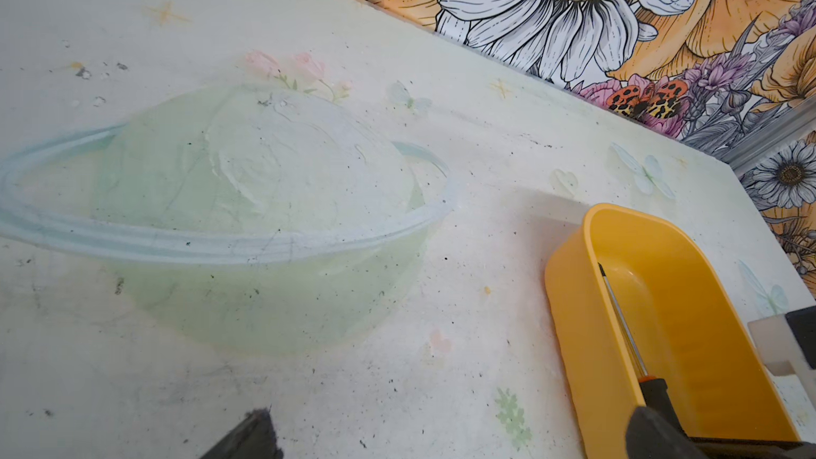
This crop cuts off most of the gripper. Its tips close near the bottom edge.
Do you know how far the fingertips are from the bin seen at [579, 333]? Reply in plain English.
Roughly 18.0 cm.
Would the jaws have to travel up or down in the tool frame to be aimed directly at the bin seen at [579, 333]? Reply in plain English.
The gripper should go down.
